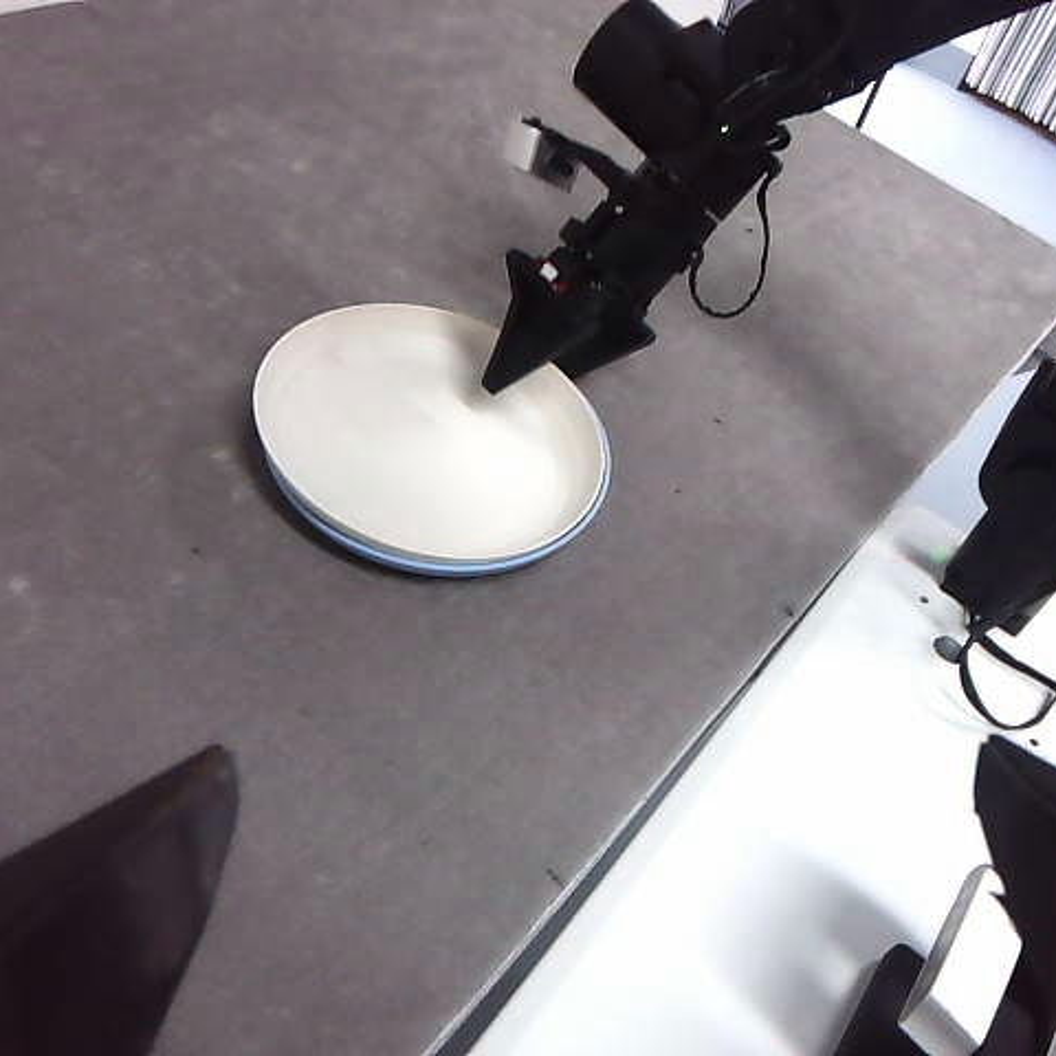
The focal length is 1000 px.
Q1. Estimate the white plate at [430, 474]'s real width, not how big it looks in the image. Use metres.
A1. 0.204 m.

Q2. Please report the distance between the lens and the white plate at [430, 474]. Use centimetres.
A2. 58.3 cm.

